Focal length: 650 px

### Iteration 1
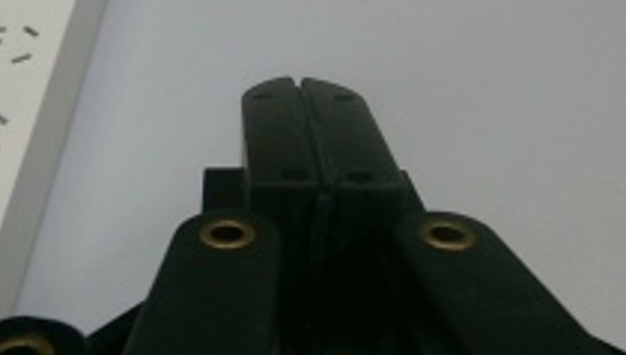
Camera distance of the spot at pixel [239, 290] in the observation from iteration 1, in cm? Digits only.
6.9

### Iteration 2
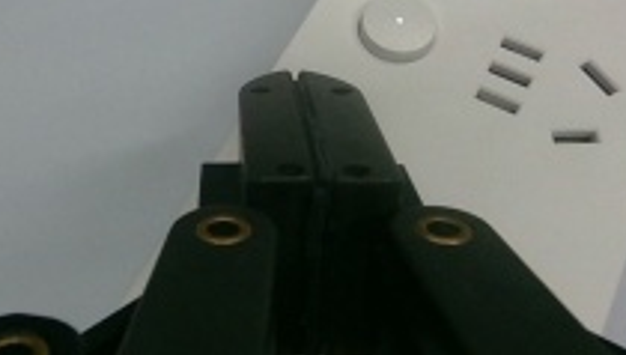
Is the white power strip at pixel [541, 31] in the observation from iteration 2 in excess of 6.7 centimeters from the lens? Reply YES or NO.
YES.
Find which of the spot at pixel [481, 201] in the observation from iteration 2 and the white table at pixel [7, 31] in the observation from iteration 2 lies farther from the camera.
white table at pixel [7, 31] in the observation from iteration 2
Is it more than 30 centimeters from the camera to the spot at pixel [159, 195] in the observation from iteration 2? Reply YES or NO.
NO.
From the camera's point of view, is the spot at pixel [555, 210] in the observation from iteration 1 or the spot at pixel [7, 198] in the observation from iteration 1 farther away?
spot at pixel [555, 210] in the observation from iteration 1
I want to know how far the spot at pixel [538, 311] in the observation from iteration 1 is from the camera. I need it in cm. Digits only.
6.9
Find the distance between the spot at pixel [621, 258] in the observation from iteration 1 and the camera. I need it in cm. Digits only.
26.2
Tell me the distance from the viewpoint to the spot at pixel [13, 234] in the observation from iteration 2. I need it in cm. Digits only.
13.7
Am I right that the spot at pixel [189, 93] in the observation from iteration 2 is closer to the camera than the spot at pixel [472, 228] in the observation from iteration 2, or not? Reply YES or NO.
NO.
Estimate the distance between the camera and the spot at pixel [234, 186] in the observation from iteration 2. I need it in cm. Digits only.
9.2
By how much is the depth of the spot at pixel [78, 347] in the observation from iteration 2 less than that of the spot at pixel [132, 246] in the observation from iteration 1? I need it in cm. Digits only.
18.8
